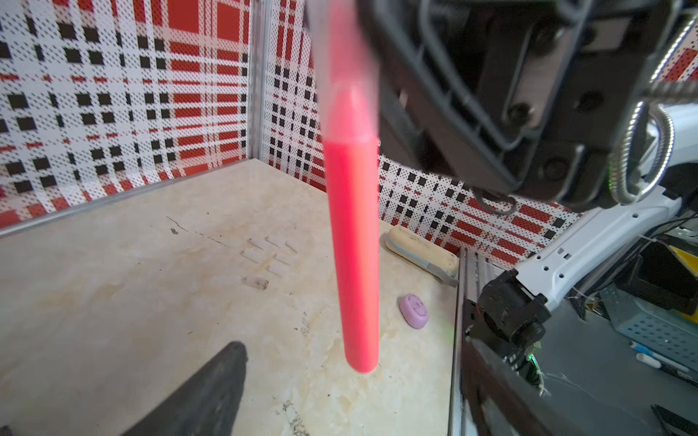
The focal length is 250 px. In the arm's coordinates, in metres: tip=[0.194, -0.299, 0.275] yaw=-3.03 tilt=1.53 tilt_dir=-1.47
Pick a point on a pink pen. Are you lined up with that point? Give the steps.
Pink pen: at (357, 208)
Where the gripper would land if lowered straight down: (353, 354)
Offset right in the image ≈ -0.012 m
Offset up in the image ≈ 0.002 m
Image right, in the arm's axes = (cos(yaw), sin(yaw)) = (cos(-3.03), sin(-3.03)) = (-0.994, -0.111)
Image up, in the arm's axes = (-sin(yaw), cos(yaw)) = (0.111, -0.994)
Move = offset right × image right + offset up × image up = -0.012 × (-0.994, -0.111) + 0.002 × (0.111, -0.994) = (0.012, -0.001) m
Goal = tip + move = (0.194, -0.299) + (0.012, -0.001) = (0.206, -0.300) m
Distance to move = √(0.012² + (-0.001)²) = 0.012 m
Lined up (within 0.02 m)? 0.012 < 0.02, so yes
